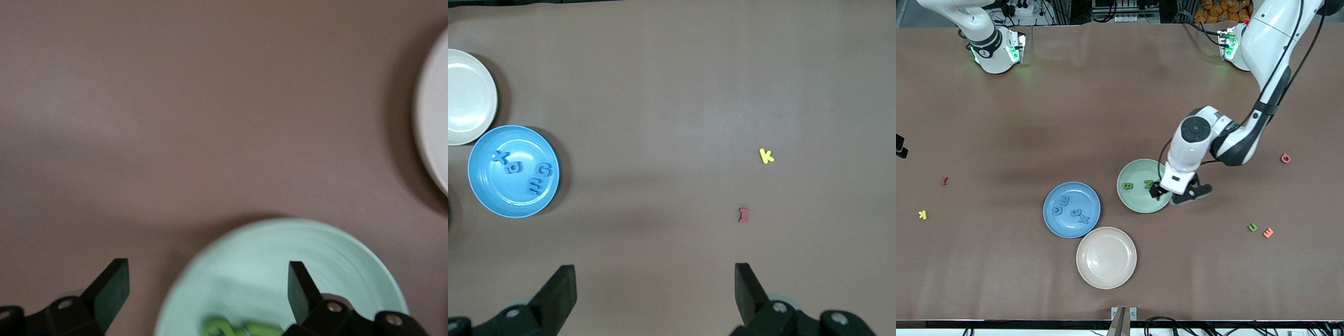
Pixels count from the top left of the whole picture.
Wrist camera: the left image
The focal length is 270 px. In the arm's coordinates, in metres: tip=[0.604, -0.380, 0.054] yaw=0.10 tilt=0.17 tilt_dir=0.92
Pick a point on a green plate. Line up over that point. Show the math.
Green plate: pixel (280, 273)
Spot straight below the gripper: (206, 255)
Offset right in the picture ≈ 0.061 m
Offset up in the picture ≈ -0.022 m
Picture right, in the arm's axes = (cos(yaw), sin(yaw)) = (cos(0.10), sin(0.10)) = (0.995, 0.100)
Picture up, in the arm's axes = (-sin(yaw), cos(yaw)) = (-0.100, 0.995)
Move = offset right × picture right + offset up × picture up = 0.061 × (0.995, 0.100) + (-0.022) × (-0.100, 0.995) = (0.063, -0.016) m
Target = tip + move = (0.604, -0.380) + (0.063, -0.016) = (0.667, -0.396) m
Length of the move = √(0.063² + (-0.016)²) = 0.065 m
Lined up already (within 0.02 m)? 0.065 ≥ 0.02, so no
